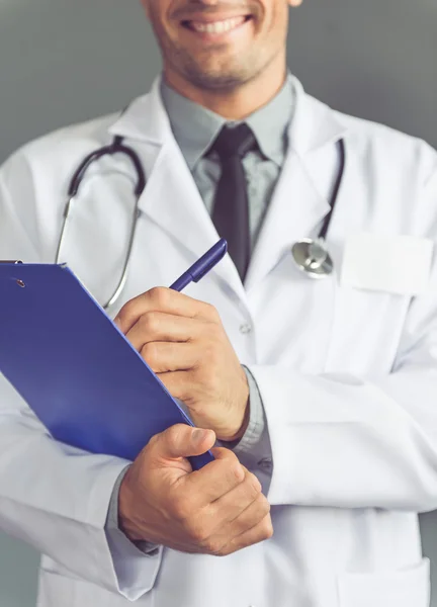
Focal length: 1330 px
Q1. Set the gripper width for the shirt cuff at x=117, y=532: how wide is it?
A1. roughly 0.07 meters

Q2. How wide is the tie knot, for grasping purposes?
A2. roughly 0.05 meters

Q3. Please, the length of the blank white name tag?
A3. roughly 0.09 meters

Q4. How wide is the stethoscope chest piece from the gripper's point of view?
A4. roughly 0.05 meters

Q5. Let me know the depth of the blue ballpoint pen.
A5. roughly 1.19 meters

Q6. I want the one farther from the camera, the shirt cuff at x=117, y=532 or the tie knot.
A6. the tie knot

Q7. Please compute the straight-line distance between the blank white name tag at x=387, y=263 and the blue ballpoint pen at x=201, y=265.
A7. roughly 0.29 meters

